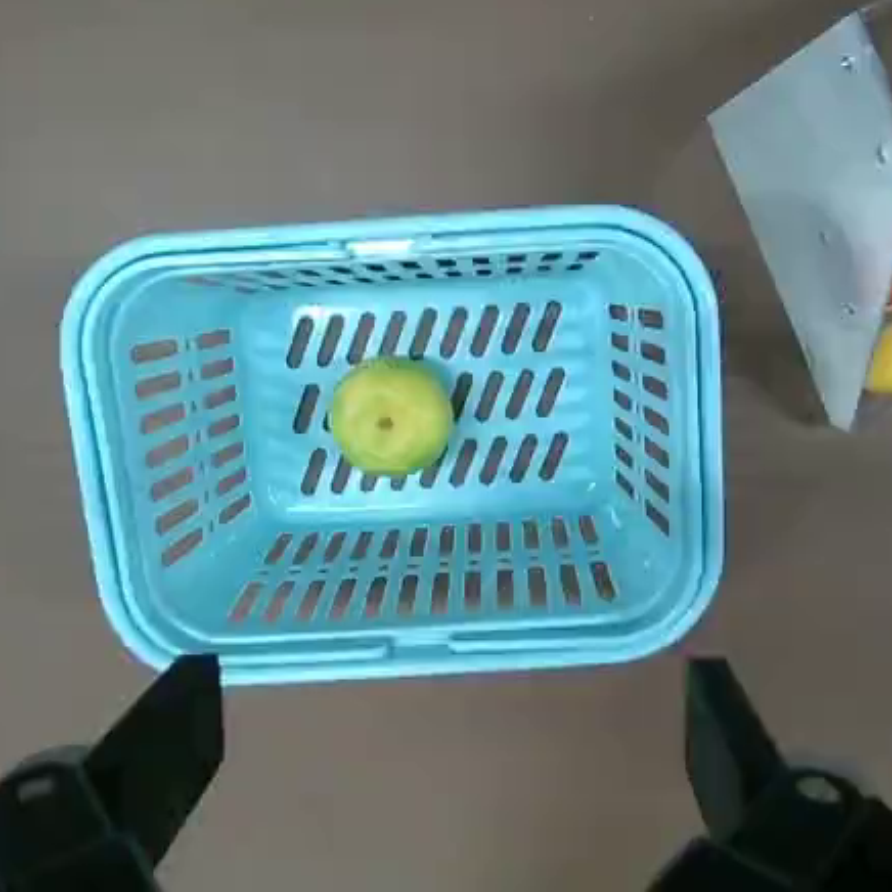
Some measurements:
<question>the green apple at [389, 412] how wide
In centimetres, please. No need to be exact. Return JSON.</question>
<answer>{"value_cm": 8}</answer>
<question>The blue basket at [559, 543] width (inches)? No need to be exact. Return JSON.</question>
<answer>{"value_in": 13}</answer>
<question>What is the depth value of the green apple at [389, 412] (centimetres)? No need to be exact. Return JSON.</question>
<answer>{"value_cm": 51}</answer>
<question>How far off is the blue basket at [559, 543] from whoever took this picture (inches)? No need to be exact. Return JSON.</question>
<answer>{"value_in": 21}</answer>
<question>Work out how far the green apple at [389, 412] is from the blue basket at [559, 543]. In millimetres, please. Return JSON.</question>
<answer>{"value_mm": 141}</answer>
